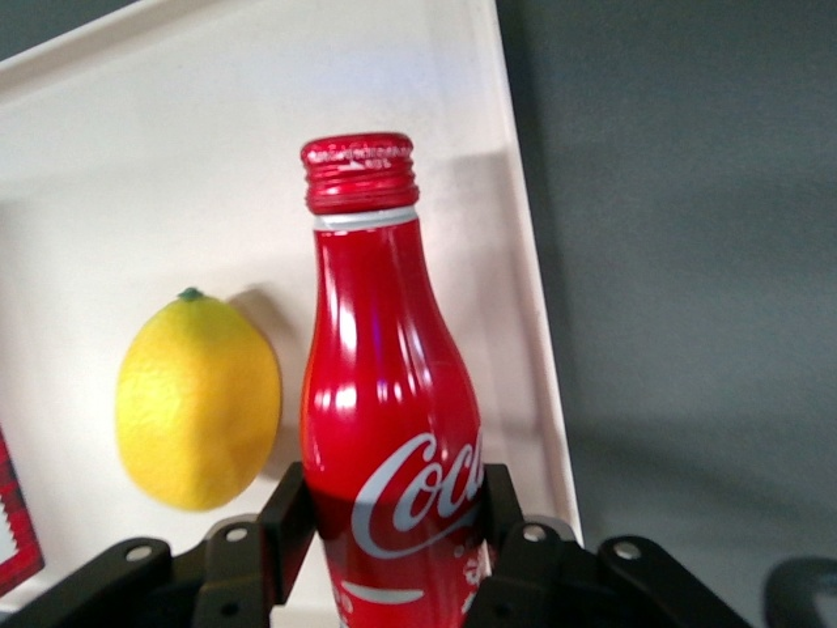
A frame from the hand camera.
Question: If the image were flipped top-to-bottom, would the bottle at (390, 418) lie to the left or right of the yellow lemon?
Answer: right

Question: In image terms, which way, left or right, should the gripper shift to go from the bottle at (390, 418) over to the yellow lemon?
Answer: left

